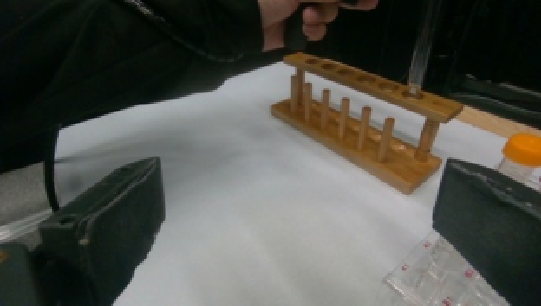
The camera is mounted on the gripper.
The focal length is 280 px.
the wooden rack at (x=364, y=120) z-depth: 31.0 cm
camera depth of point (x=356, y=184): 31.4 cm
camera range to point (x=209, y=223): 28.0 cm
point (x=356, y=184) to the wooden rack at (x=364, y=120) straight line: 7.2 cm
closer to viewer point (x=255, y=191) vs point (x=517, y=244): point (x=517, y=244)
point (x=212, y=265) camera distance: 24.3 cm
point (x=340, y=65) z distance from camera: 37.5 cm
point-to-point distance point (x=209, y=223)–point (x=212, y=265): 4.7 cm
